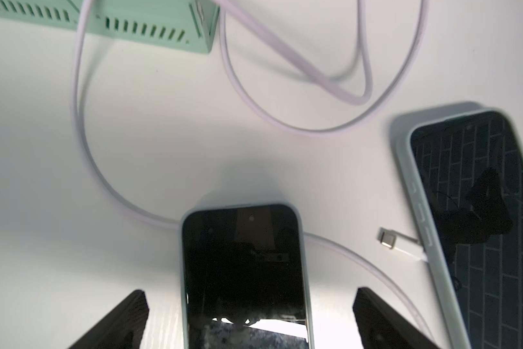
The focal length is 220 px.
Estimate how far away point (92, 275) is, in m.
0.136
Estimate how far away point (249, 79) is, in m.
0.151
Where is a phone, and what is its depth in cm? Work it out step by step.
Location: (245, 297)
Edge pixels: (183, 282), (305, 275)
Size in pixels = √((305 − 183)² + (282 − 275)²) = 122 px
Physical size ≈ 6.9 cm
Distance = focal length × physical size / size in pixels = 220 × 6.9 / 122 = 12.4 cm
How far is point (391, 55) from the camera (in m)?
0.152
